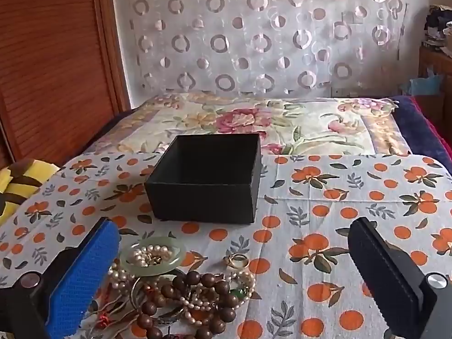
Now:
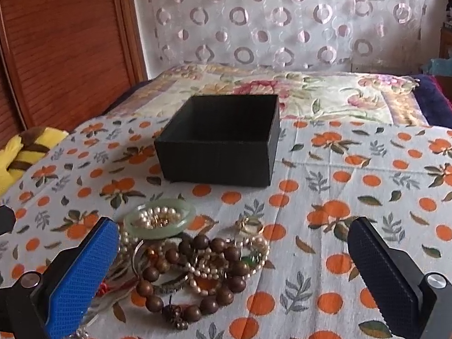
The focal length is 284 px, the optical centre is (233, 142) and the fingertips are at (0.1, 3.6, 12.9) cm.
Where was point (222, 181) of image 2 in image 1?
[209, 219]
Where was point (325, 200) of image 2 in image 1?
[305, 234]
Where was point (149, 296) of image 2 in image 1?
[149, 328]
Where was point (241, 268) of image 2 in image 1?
[230, 300]
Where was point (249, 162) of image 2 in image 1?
[233, 202]
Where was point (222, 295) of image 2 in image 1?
[215, 324]
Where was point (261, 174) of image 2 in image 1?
[245, 212]
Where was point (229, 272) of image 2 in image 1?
[220, 304]
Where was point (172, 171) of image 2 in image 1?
[162, 211]
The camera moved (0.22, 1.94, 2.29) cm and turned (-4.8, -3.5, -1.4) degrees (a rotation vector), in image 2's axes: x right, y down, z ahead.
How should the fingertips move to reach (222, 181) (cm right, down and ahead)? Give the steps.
Same point in image 1: (209, 219)
Lens distortion: too large to triangulate
Depth ≈ 30.9 cm
Right of the camera = (x - centre x) × depth / focal length = (222 - 233) × 30.9 / 284 = -1.2 cm
Down from the camera = (y - centre y) × depth / focal length = (181 - 142) × 30.9 / 284 = 4.2 cm
Offset = (right, down, depth) - fingertips = (-1.2, 4.2, 30.9) - (0.1, 3.6, 12.9) = (-1.3, 0.6, 18.0) cm
Between the fingers? no
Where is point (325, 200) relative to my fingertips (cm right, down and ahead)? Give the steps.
Same point in image 1: (305, 234)
Lens distortion: too large to triangulate
Depth ≈ 27.1 cm
Right of the camera ≈ 9.3 cm
Down from the camera ≈ 5.9 cm
Offset = (right, down, depth) - fingertips = (9.3, 5.9, 27.1) - (0.1, 3.6, 12.9) = (9.2, 2.3, 14.2) cm
Between the fingers? no
